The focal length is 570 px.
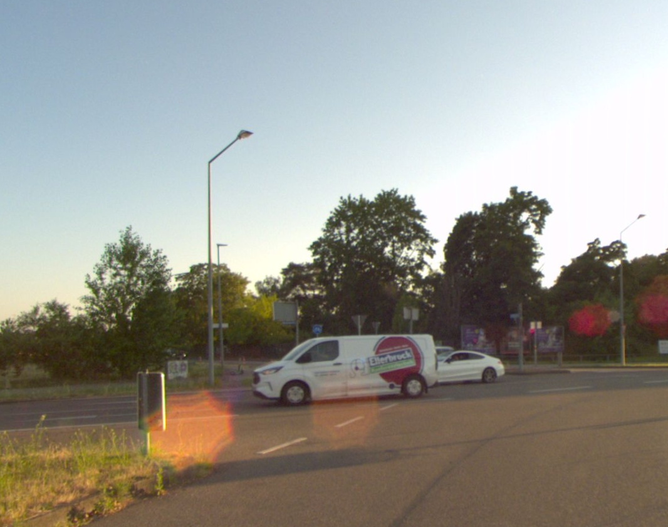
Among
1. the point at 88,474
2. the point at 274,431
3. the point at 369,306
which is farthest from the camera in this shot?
the point at 369,306

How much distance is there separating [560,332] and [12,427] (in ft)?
163

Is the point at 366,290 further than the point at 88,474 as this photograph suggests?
Yes

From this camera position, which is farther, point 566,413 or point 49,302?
point 49,302

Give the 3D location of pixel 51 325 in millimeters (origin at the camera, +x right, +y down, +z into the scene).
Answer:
(-13664, 3306, 30727)

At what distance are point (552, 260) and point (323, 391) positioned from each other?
43643 millimetres

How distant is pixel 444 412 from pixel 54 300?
22.8 metres

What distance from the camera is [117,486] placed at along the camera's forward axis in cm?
648

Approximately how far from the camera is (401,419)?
12.2m

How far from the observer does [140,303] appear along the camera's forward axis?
3104 cm

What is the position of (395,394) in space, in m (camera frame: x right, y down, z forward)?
(1.83, 3.81, 16.22)

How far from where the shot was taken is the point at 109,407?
1855 centimetres

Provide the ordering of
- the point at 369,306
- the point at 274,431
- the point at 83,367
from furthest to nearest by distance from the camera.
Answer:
the point at 369,306
the point at 83,367
the point at 274,431

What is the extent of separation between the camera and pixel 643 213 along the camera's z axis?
36203 millimetres

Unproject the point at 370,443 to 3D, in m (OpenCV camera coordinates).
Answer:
(0.66, 3.10, 9.56)

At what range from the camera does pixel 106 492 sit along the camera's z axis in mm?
6252

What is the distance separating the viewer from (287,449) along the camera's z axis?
933 cm

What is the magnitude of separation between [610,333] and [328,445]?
59281 millimetres

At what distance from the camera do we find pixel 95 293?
29862mm

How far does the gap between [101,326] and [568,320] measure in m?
43.1

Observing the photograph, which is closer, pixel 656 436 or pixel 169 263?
pixel 656 436

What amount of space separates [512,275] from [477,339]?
6.57 m

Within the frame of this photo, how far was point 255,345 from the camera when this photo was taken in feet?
263
